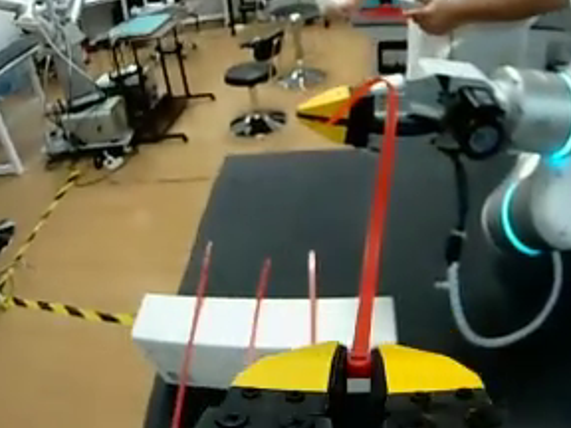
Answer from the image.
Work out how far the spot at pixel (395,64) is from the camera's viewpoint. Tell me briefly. The spot at pixel (395,64) is at a depth of 1676 mm.
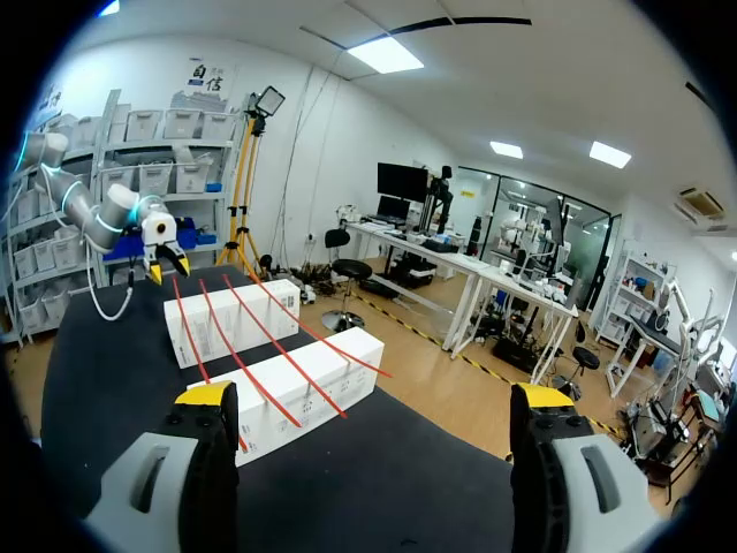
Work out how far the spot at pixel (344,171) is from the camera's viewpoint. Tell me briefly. The spot at pixel (344,171) is at a depth of 2988 mm.
